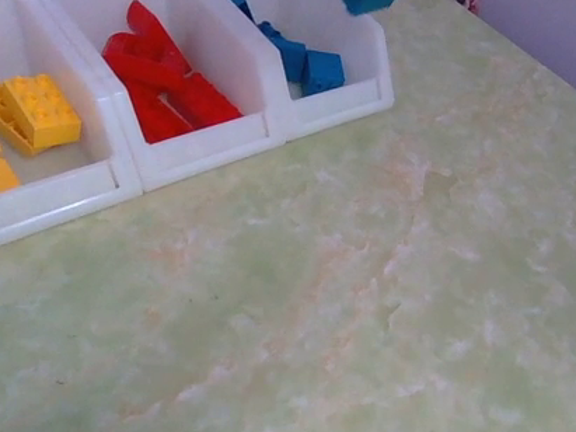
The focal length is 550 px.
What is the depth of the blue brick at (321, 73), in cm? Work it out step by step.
Physical size ≈ 3.6 cm
Endpoints: (304, 73), (344, 73)
Size in pixels = 344 - 304 = 40 px
Depth = focal length · physical size / size in pixels = 550 · 3.6 / 40 = 49.5 cm
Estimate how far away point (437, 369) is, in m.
0.385
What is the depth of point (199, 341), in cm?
35.4
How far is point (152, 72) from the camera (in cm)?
42.6
